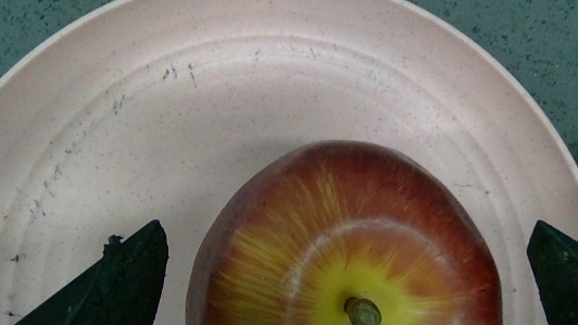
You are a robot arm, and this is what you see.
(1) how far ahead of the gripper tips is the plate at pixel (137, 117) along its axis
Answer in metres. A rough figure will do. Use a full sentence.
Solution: For the fingertips to be even with the plate at pixel (137, 117), the arm must advance 0.07 m.
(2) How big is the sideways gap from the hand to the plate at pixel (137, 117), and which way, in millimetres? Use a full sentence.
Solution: To line the gripper up with the plate at pixel (137, 117), it needs to move 72 mm to the left.
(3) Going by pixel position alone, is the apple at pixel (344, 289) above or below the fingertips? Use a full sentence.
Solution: The apple at pixel (344, 289) appears below the fingertips in the shot.
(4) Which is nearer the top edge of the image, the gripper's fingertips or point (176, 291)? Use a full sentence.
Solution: The gripper's fingertips are nearer the top of the image than point (176, 291).
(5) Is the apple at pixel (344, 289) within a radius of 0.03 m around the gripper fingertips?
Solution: Yes.
